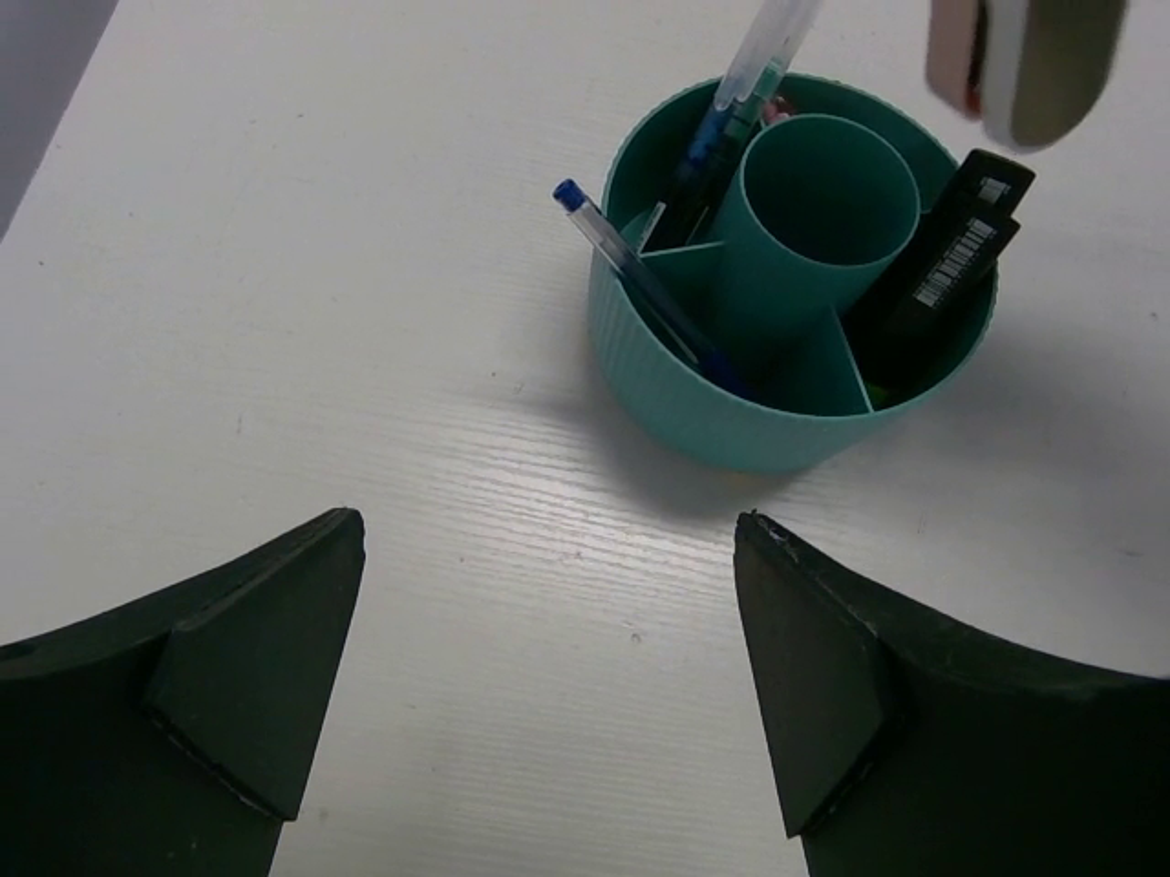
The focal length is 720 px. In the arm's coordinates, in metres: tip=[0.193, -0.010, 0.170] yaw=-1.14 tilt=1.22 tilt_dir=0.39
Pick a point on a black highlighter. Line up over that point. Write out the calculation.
Black highlighter: at (951, 256)
Going straight down, the gripper lands at: (517, 611)
Offset right in the image ≈ 0.147 m
Offset up in the image ≈ 0.115 m
Image right, in the arm's axes = (cos(yaw), sin(yaw)) = (cos(-1.14), sin(-1.14)) = (0.418, -0.909)
Image up, in the arm's axes = (-sin(yaw), cos(yaw)) = (0.909, 0.418)
Move = offset right × image right + offset up × image up = 0.147 × (0.418, -0.909) + 0.115 × (0.909, 0.418) = (0.166, -0.086) m
Goal = tip + move = (0.193, -0.010) + (0.166, -0.086) = (0.359, -0.096) m
Length of the move = √(0.166² + (-0.086)²) = 0.187 m
Lined up to begin with (within 0.02 m)? 0.187 ≥ 0.02, so no
